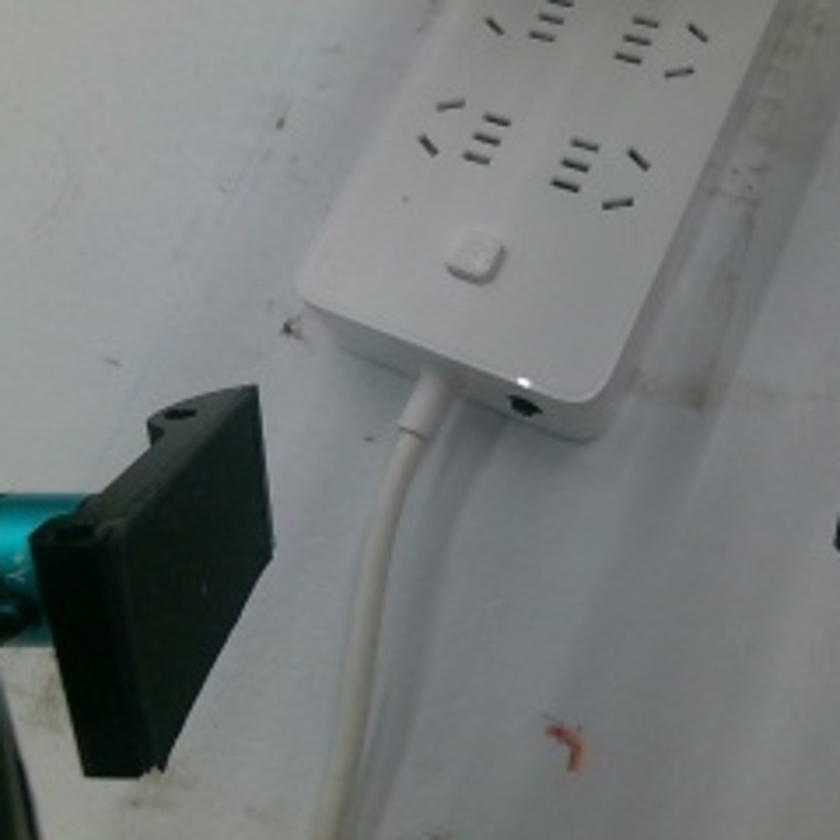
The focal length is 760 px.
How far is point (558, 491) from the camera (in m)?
0.199
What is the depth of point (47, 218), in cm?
25.4
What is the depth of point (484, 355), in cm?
18.1
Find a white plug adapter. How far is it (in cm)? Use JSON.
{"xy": [516, 218], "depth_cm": 19.1}
